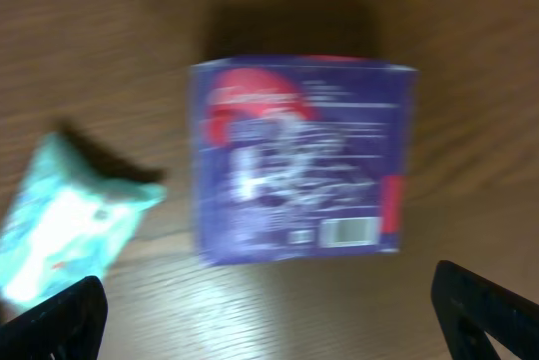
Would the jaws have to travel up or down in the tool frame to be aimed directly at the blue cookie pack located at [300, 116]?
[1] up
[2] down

[1]

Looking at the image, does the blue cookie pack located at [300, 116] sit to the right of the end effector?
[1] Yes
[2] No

[1]

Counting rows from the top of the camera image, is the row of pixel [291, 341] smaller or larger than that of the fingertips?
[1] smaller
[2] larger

[2]

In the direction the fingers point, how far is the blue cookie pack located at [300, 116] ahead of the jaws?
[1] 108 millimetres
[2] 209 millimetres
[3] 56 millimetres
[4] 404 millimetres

[1]

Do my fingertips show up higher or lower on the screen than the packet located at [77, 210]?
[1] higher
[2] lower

[2]

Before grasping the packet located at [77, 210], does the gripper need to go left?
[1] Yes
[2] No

[1]

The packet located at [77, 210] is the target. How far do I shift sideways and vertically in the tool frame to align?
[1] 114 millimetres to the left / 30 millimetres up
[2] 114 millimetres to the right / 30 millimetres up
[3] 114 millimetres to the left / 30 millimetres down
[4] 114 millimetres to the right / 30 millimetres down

[3]

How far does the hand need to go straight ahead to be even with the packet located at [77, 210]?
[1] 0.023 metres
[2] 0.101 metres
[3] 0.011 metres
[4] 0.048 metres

[2]

